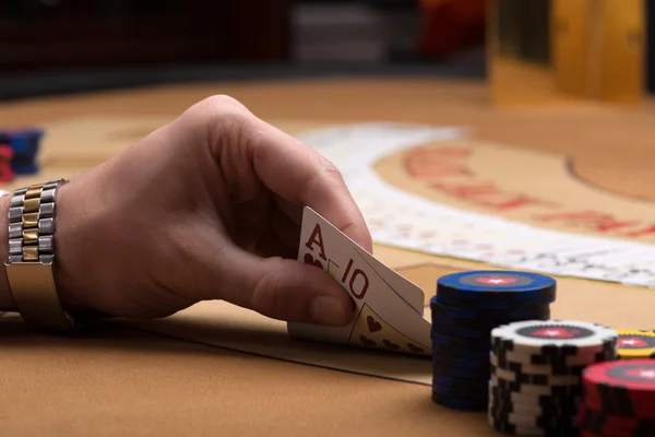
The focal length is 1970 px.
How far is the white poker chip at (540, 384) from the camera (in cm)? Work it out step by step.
Opposite edges: (488, 384), (580, 388)
True span ≈ 2.8 cm
Apparent span = √((580 - 488)² + (388 - 384)²) = 92 px
Distance = focal length · true span / apparent span = 1970 · 2.8 / 92 = 60.0 cm
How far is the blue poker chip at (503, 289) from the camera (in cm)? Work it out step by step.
Opposite edges: (436, 289), (555, 289)
True span ≈ 3.9 cm
Apparent span = 555 - 436 = 119 px
Distance = focal length · true span / apparent span = 1970 · 3.9 / 119 = 64.6 cm
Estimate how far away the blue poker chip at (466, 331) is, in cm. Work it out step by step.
Opposite edges: (431, 326), (493, 327)
True span ≈ 2.0 cm
Apparent span = √((493 - 431)² + (327 - 326)²) = 62 px
Distance = focal length · true span / apparent span = 1970 · 2.0 / 62 = 63.5 cm
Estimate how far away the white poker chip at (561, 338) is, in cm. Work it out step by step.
Opposite edges: (491, 332), (616, 337)
True span ≈ 4.0 cm
Apparent span = √((616 - 491)² + (337 - 332)²) = 125 px
Distance = focal length · true span / apparent span = 1970 · 4.0 / 125 = 63.0 cm
